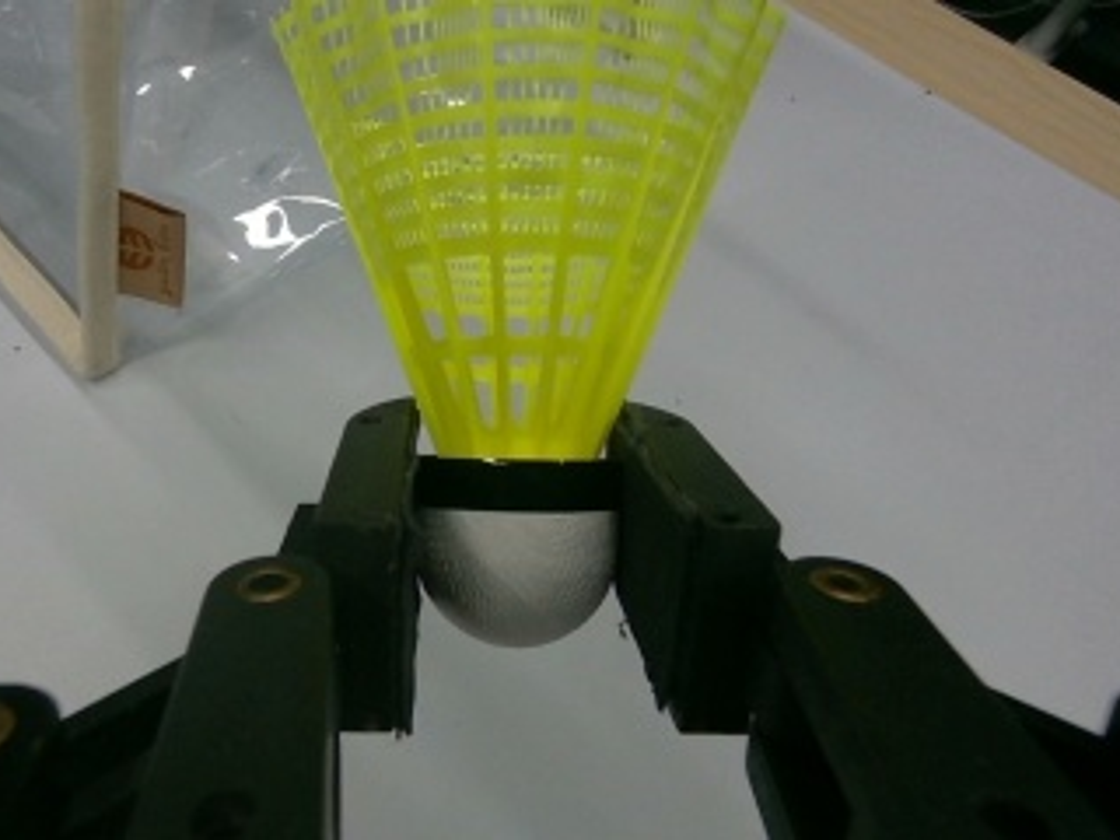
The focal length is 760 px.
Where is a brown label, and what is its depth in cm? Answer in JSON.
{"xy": [148, 243], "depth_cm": 19.8}
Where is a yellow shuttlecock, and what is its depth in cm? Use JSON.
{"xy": [526, 124], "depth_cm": 7.9}
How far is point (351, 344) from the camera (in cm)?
23.6
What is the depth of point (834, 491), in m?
0.223
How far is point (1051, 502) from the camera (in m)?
0.226
